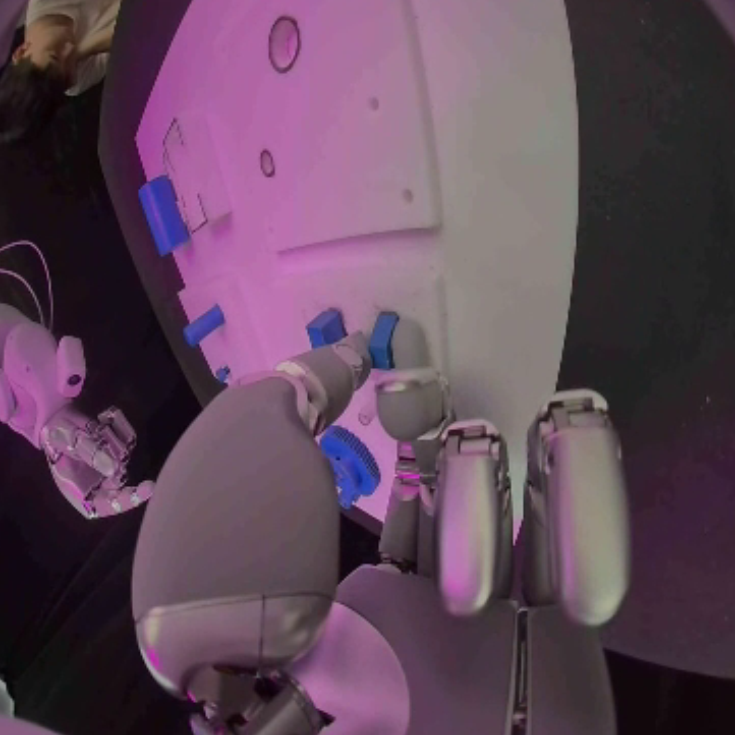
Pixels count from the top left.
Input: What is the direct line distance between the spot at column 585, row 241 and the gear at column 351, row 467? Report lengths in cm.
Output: 19.3 centimeters.
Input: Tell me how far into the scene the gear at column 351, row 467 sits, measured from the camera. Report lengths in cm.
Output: 21.5 centimeters.
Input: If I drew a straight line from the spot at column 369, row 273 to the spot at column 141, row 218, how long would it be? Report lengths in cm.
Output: 44.1 centimeters.
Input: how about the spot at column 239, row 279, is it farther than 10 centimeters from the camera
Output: Yes.
